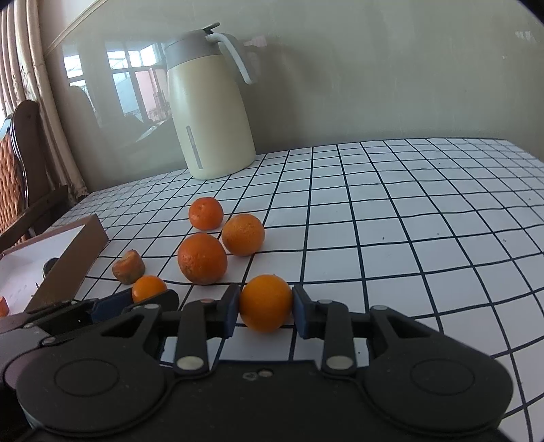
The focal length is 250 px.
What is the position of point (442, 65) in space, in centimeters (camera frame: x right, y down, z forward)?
(35.5, -33.7, 33.8)

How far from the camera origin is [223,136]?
1.309ft

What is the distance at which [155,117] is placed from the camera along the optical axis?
0.525 meters

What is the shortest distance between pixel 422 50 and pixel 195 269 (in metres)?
0.552

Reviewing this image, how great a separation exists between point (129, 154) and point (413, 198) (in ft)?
2.170

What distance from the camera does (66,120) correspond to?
558 millimetres

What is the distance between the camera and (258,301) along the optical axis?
12.5 cm

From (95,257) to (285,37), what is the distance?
0.504 metres

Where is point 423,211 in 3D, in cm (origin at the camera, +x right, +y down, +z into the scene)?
(16.0, -2.1, 22.6)

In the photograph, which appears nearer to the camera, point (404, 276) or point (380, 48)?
point (404, 276)

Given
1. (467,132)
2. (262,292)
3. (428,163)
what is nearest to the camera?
(262,292)

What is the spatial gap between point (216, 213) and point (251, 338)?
0.155 m

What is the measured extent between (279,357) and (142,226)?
290mm

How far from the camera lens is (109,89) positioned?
496mm

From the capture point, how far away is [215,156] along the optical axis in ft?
1.346

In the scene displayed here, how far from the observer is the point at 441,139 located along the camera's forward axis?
39.6 cm

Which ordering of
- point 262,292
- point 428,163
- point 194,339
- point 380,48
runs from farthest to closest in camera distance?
point 380,48 > point 428,163 > point 262,292 > point 194,339

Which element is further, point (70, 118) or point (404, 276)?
point (70, 118)

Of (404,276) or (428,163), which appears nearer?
(404,276)

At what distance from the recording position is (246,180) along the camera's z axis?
0.395 meters

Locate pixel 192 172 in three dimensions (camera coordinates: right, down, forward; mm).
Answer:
(-138, -110, 447)

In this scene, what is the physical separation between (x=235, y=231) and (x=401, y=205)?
0.174 m

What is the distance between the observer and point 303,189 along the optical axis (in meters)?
0.325
